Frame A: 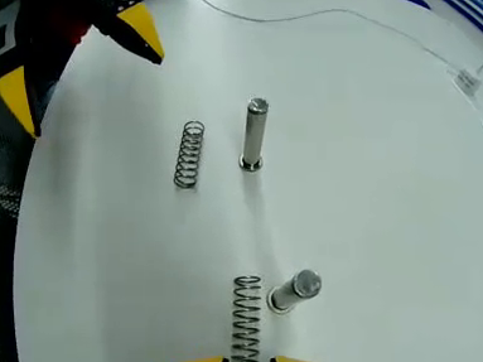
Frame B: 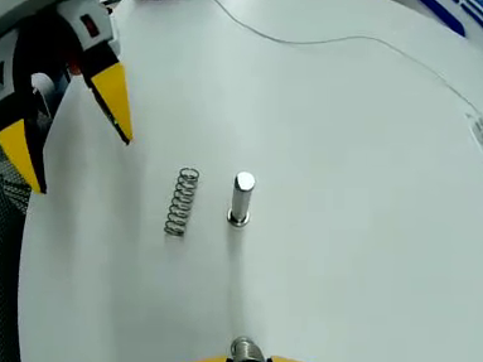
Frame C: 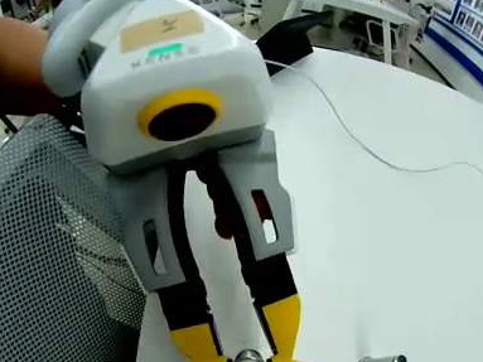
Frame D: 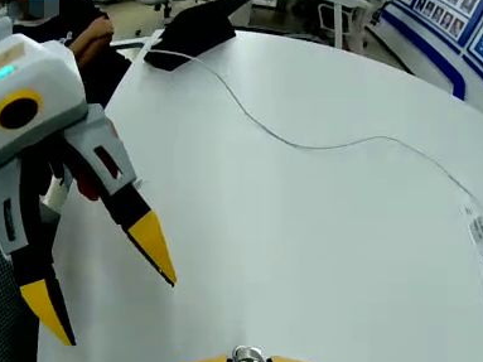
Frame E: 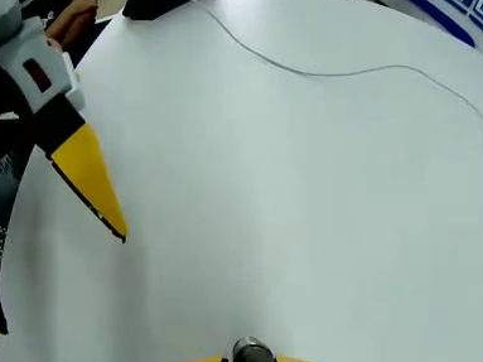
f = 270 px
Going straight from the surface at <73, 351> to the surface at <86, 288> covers 4.4 centimeters.
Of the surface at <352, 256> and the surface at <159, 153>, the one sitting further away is the surface at <159, 153>.
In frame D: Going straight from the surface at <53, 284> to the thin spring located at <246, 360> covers 12.7 centimeters.
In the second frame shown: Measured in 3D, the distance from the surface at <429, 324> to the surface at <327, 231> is 13.1 centimeters.
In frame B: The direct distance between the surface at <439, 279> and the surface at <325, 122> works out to 18.9 centimeters.
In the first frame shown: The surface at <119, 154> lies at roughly 19.4 centimeters from the camera.
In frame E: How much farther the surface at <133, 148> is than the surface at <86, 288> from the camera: 6.1 centimeters.
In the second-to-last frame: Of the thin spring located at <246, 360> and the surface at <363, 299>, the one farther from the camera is the surface at <363, 299>.
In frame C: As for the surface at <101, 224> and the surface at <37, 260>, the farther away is the surface at <101, 224>.
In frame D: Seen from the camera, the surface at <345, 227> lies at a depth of 27.7 centimeters.
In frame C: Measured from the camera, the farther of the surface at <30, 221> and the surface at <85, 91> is the surface at <30, 221>.
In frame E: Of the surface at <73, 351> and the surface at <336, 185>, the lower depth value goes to the surface at <73, 351>.
